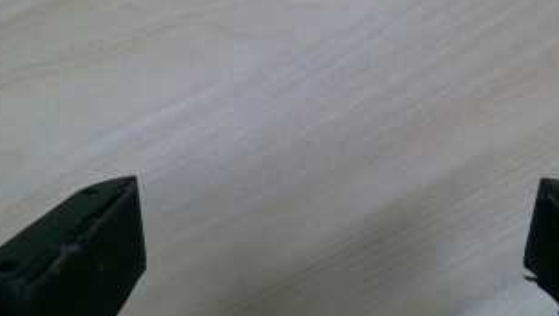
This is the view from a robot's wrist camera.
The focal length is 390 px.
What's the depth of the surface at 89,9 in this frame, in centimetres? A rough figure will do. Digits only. 16
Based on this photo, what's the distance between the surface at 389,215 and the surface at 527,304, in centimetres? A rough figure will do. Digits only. 5
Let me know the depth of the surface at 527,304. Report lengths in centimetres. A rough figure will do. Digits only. 12
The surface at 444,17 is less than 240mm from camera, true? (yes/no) Yes
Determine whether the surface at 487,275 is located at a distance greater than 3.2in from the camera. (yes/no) Yes
